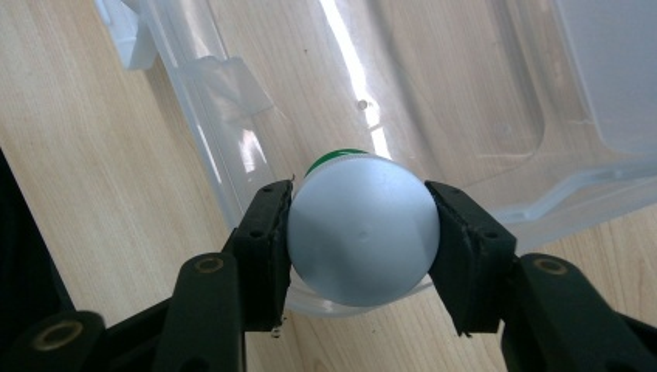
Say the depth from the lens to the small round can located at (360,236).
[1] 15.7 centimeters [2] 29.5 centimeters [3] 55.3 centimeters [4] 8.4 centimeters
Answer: 4
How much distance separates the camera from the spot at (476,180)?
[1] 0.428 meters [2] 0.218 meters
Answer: 2
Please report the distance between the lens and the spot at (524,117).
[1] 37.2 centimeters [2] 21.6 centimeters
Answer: 2
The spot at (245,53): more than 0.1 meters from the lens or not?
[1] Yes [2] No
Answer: 1
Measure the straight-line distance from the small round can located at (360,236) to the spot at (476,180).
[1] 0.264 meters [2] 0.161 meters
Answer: 2
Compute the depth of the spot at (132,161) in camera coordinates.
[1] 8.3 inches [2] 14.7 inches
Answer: 1
